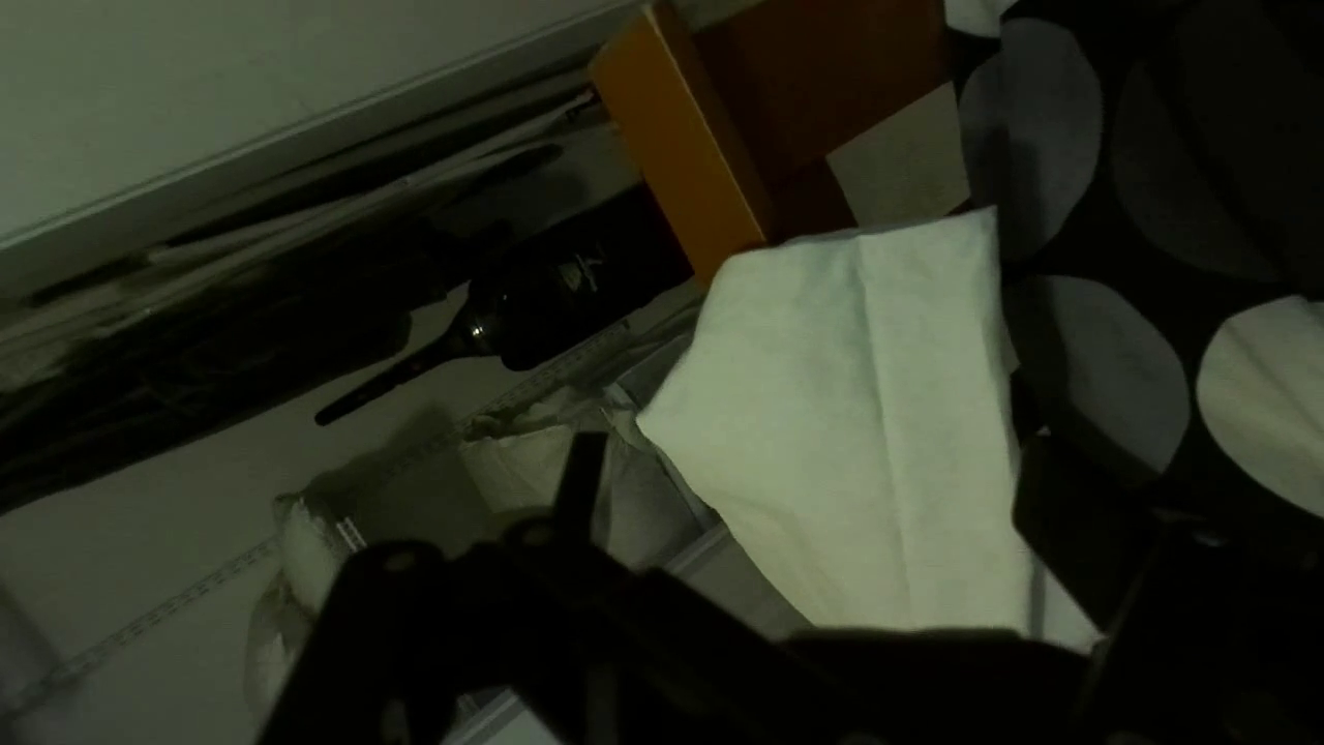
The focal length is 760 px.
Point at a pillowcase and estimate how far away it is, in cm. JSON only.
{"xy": [858, 383], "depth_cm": 30.1}
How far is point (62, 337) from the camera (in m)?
1.229
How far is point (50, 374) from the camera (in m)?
1.063
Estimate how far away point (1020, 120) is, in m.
0.349
